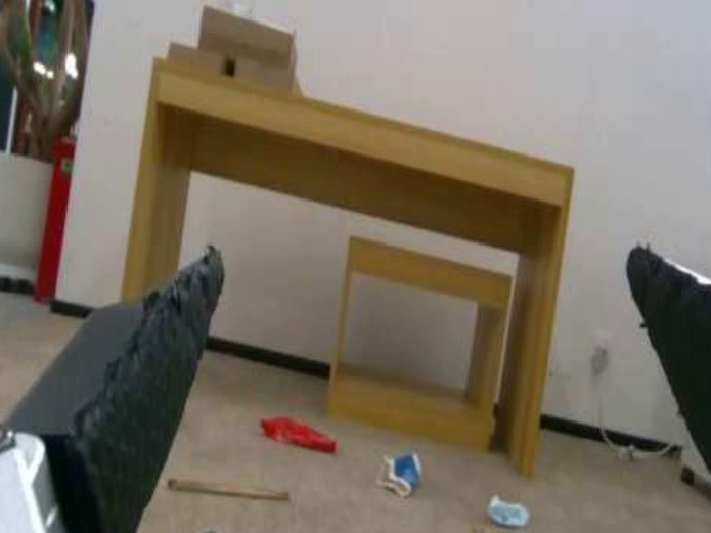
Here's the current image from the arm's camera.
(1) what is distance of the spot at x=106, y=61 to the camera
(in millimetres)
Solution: 2166 mm
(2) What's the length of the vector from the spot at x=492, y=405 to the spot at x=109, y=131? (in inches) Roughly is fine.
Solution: 70 in
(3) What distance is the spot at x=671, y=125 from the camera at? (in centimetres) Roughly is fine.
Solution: 216 cm
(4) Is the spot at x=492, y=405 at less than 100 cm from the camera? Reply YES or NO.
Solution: NO
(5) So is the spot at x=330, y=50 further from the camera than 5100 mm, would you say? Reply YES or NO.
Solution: NO
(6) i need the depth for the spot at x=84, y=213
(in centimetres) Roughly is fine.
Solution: 217 cm
